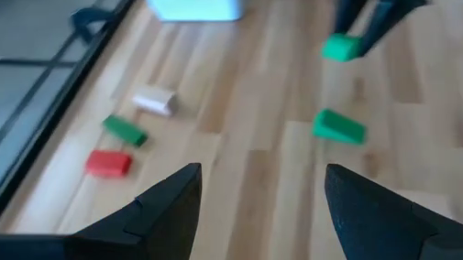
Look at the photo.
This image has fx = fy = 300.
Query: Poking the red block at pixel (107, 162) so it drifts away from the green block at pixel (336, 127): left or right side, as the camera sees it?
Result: right
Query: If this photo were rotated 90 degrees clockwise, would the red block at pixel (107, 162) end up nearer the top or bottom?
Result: top
